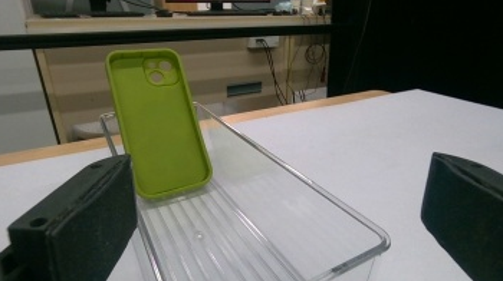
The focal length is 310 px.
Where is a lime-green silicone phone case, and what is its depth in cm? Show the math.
Position in the image: (163, 139)
Edge pixels: (138, 50), (177, 191)
Size in pixels = sqrt((177 - 138)^2 + (191 - 50)^2) = 146 px
Physical size ≈ 15.1 cm
Depth = focal length * physical size / size in pixels = 310 * 15.1 / 146 = 32.1 cm
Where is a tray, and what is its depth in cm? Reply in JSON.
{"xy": [262, 251], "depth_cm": 23.1}
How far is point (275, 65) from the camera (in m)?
1.764
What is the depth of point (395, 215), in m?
0.273
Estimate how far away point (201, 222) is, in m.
0.263
